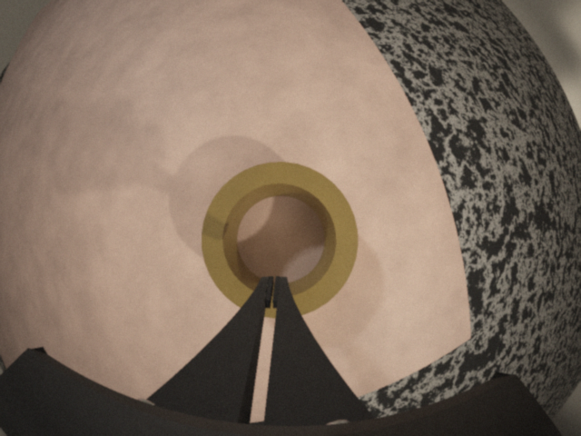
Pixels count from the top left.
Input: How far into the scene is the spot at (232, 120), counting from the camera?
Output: It's 0.207 metres away.
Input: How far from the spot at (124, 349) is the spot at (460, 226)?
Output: Somewhere around 1.425 metres.
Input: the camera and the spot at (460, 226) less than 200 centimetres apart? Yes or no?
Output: yes
